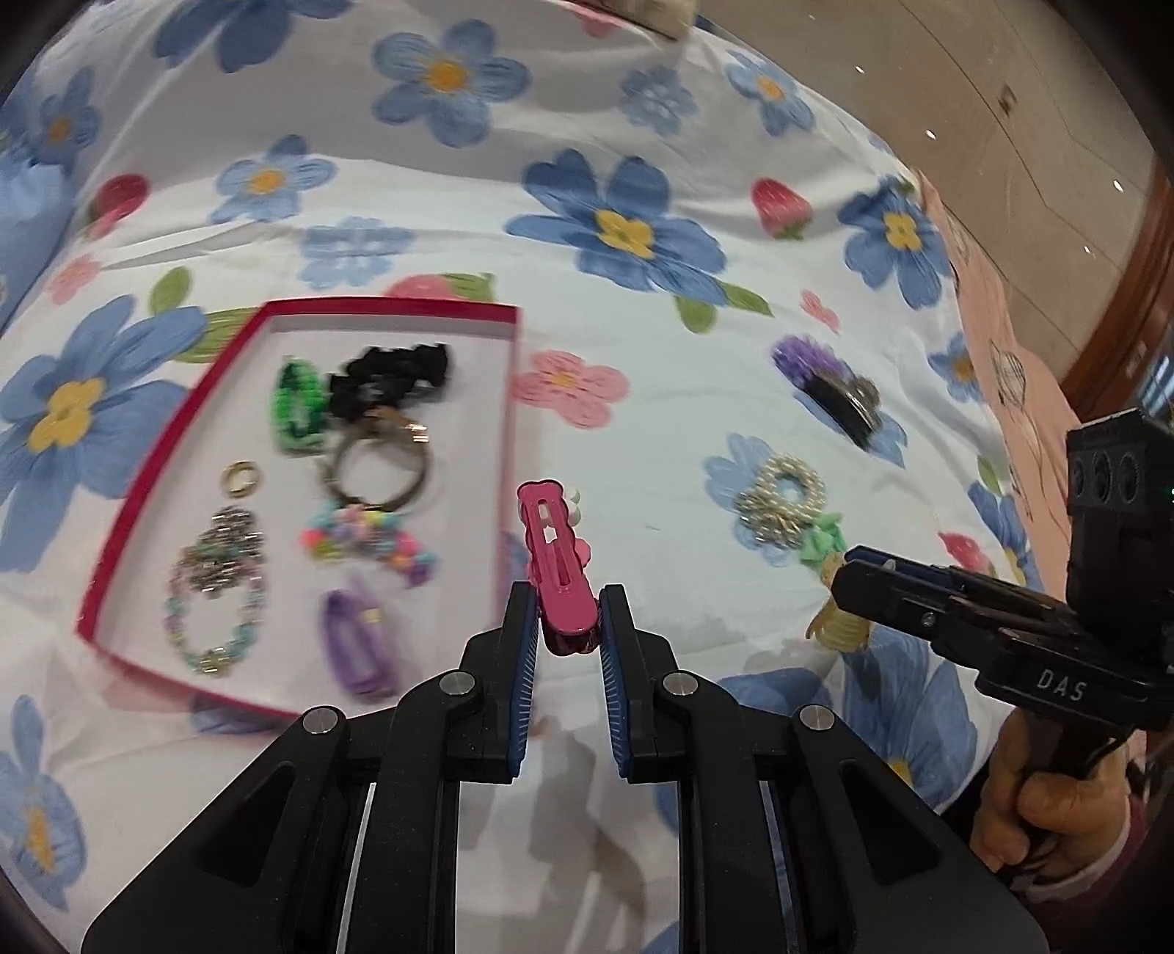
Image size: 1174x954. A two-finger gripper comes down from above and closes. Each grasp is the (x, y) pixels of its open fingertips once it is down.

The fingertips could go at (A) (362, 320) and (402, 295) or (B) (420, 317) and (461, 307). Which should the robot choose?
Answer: A

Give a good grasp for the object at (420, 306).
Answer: [[445, 332], [469, 297]]

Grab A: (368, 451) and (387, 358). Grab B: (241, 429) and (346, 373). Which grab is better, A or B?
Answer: A

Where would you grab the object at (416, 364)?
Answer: [[307, 501], [434, 431]]

